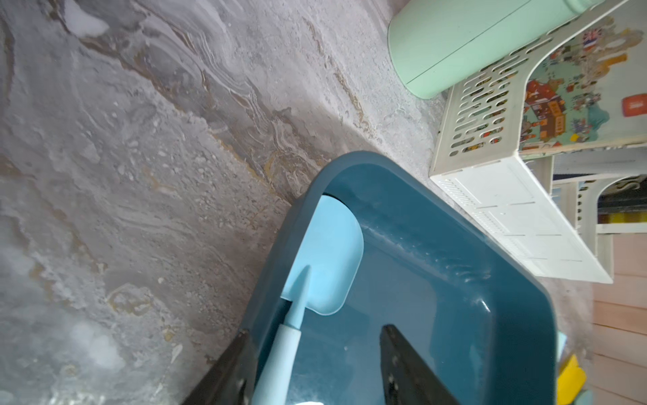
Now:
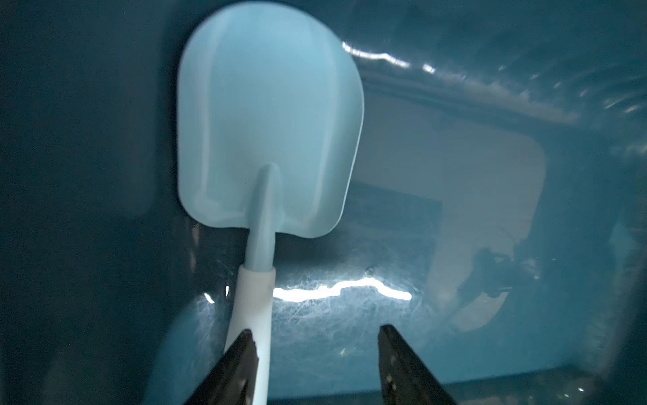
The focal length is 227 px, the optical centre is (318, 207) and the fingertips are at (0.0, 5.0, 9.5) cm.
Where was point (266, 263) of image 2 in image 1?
[298, 323]
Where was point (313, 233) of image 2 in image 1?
[324, 311]
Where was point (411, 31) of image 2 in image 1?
[381, 221]
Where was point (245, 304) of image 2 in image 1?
[283, 350]
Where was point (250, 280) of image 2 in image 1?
[286, 333]
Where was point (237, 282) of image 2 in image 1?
[275, 335]
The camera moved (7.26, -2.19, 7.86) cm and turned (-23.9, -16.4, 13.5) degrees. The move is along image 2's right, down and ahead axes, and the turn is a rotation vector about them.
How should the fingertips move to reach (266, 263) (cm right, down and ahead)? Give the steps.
In image 1: (298, 323)
Lens distortion: small
With the camera's turn undone = (298, 323) rotated by (23.9, 16.4, -13.5) degrees = (378, 215)
Disparity in x = 378 - 266 = 112 px
Pixels from centre = 378 - 318 = 60 px
Depth = (focal length * move right - pixels from centre * move ahead) / disparity = (227 * 7.26 - 60 * 7.86) / 112 = (1648.02 - 471.6) / 112 = 1176.42 / 112 = 10.5 cm
Right of the camera ~ -2.4 cm
Down from the camera ~ 2.4 cm
Offset = (right, down, depth) - fingertips = (-2.4, 2.4, 10.5) - (0.0, 5.0, 9.5) = (-2.4, -2.6, 1.0) cm
If I closed now, would that point be between the fingertips? no
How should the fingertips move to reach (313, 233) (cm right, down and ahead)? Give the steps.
In image 1: (324, 311)
Lens distortion: small
With the camera's turn undone = (324, 311) rotated by (23.9, 16.4, -13.5) degrees = (401, 201)
Disparity in x = 401 - 313 = 88 px
Pixels from centre = 401 - 318 = 83 px
Depth = (focal length * move right - pixels from centre * move ahead) / disparity = (227 * 7.26 - 83 * 7.86) / 88 = (1648.02 - 652.38) / 88 = 995.64 / 88 = 11.3 cm
Right of the camera = (x - centre x) * depth / focal length = (313 - 318) * 11.3 / 227 = -0.2 cm
Down from the camera = (y - centre y) * depth / focal length = (233 - 207) * 11.3 / 227 = 1.3 cm
Offset = (right, down, depth) - fingertips = (-0.2, 1.3, 11.3) - (0.0, 5.0, 9.5) = (-0.2, -3.7, 1.8) cm
If I closed now, would that point be between the fingertips? no
